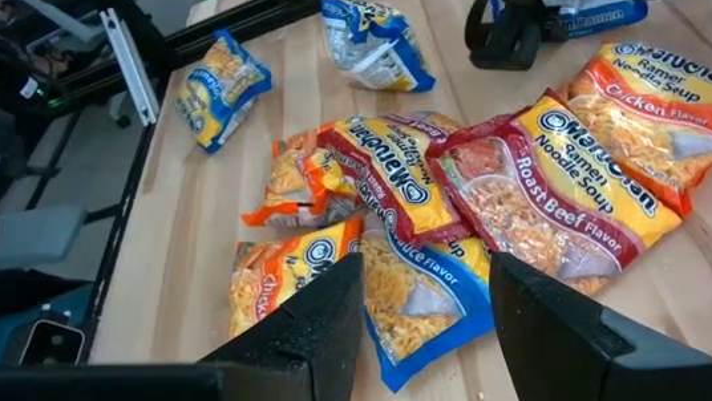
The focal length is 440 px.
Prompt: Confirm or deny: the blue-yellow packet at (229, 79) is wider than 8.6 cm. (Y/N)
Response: Y

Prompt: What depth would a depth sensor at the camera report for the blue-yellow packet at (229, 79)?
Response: The camera is 48.7 cm from the blue-yellow packet at (229, 79).

